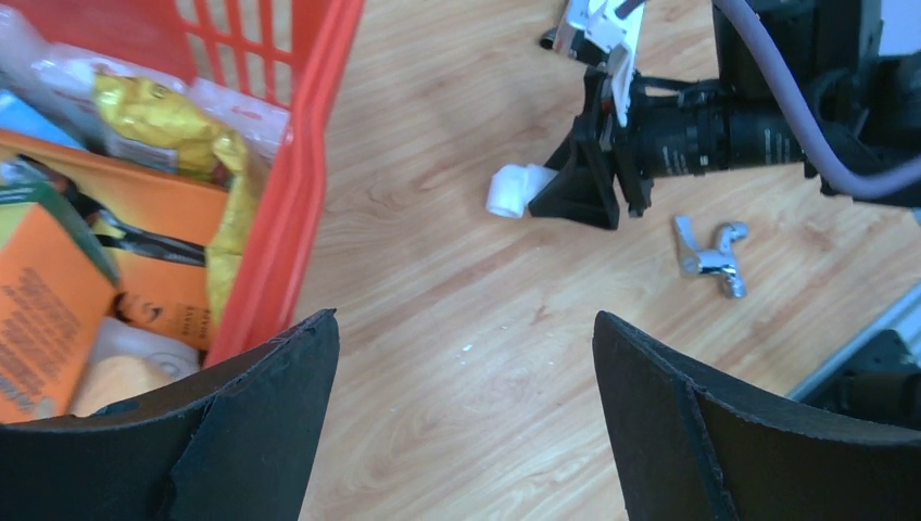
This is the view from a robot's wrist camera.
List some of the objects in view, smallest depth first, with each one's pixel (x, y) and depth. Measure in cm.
orange box: [58, 282]; 21.3 cm
yellow plastic package: [148, 123]; 23.2 cm
red plastic basket: [293, 54]; 24.4 cm
orange box: [156, 227]; 26.7 cm
silver metal faucet: [721, 262]; 46.7 cm

